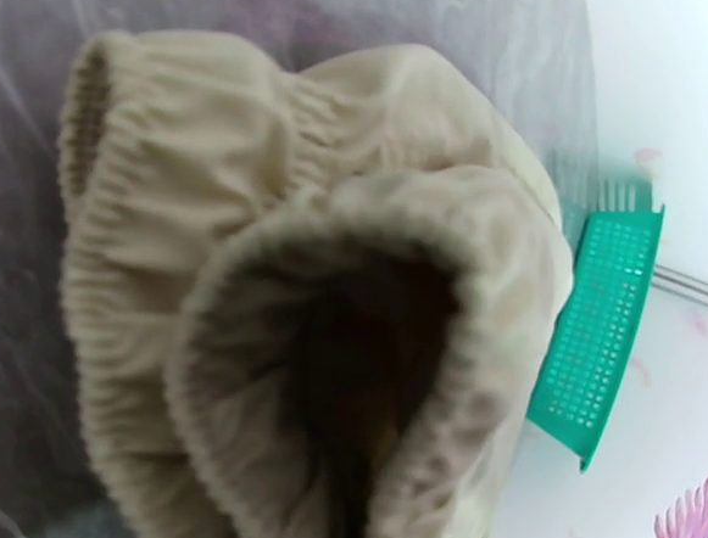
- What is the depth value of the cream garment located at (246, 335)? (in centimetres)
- I'd estimate 5.7 centimetres.
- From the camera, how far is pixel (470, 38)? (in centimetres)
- Roughly 18.8 centimetres from the viewpoint.
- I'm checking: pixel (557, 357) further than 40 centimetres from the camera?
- Yes.
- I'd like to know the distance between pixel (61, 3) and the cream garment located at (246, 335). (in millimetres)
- Just about 60 millimetres.
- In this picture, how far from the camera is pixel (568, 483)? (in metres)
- Pixel (568, 483) sits about 0.732 metres away.
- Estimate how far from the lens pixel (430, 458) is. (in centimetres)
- Roughly 5.5 centimetres.
